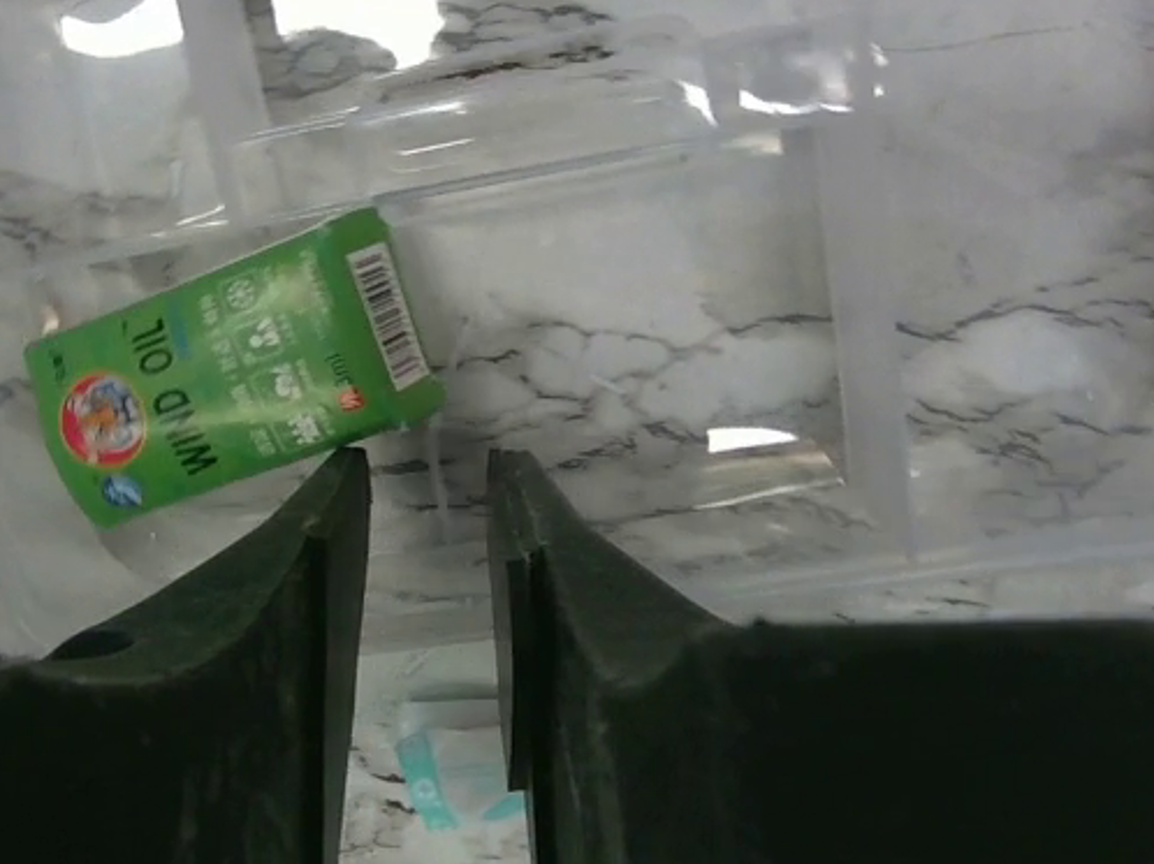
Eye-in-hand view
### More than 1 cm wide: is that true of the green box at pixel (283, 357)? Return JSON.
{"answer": true}

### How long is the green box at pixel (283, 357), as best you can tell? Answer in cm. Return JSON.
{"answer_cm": 6.1}

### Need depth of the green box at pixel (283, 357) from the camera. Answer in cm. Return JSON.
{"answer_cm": 13.9}

